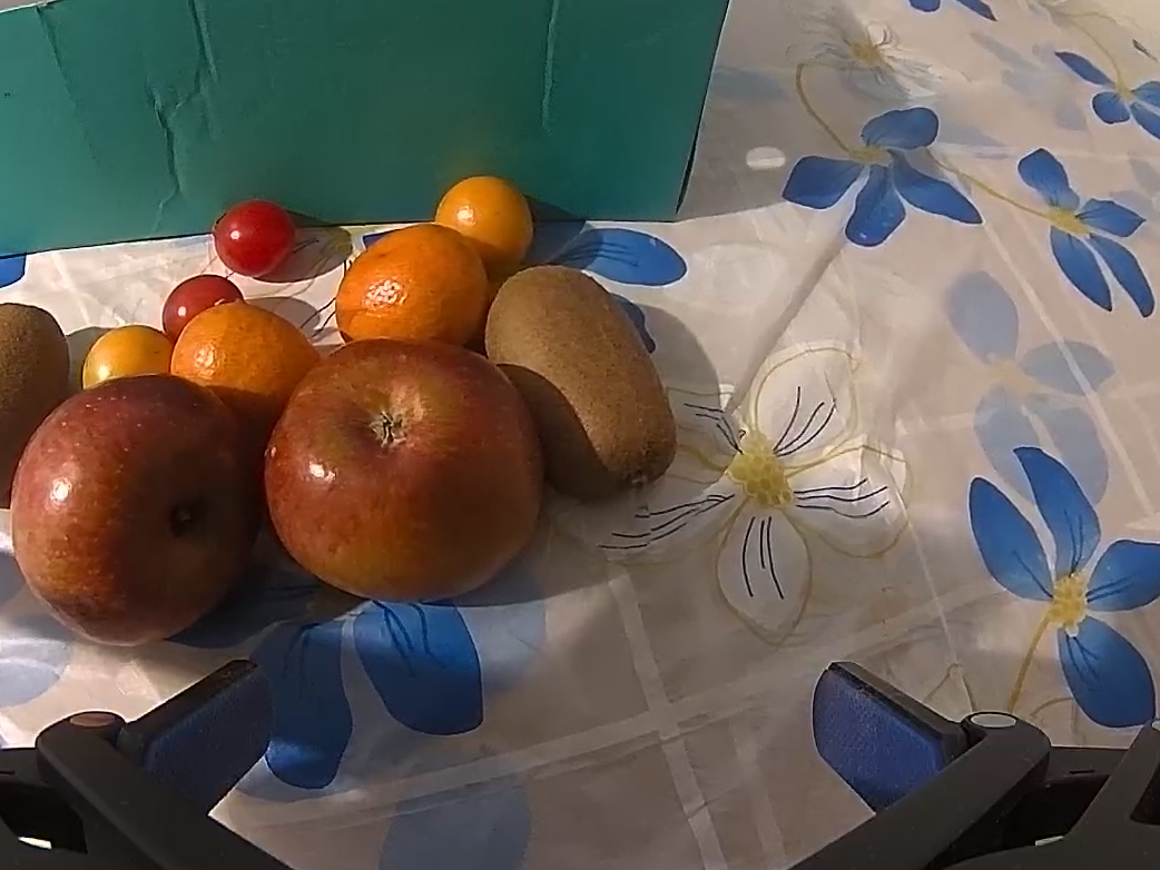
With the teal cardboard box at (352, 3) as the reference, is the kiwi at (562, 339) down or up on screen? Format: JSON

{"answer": "down"}

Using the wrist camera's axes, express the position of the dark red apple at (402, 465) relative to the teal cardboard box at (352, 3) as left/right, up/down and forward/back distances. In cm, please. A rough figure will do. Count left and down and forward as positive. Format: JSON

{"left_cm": -2, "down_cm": 13, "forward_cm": -2}

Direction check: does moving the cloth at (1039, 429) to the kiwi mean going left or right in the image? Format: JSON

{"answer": "left"}

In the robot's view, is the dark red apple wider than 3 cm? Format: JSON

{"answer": true}

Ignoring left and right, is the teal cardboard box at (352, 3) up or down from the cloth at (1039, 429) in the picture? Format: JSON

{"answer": "up"}

